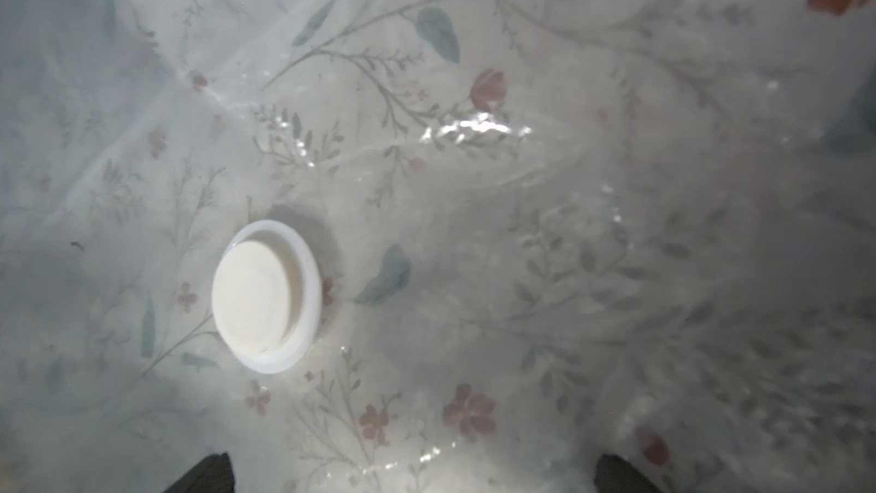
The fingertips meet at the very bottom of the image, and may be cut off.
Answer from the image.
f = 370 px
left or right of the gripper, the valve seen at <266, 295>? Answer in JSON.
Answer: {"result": "left"}
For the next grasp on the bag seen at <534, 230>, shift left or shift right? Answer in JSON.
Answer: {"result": "right"}
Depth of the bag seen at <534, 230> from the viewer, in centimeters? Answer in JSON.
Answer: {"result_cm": 11.0}
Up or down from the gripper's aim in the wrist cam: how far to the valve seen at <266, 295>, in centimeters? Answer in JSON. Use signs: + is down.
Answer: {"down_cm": -1.2}
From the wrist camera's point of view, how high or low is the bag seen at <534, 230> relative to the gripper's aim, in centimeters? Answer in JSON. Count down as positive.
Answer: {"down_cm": -4.8}
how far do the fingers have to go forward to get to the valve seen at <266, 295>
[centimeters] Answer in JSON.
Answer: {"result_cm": 6.6}
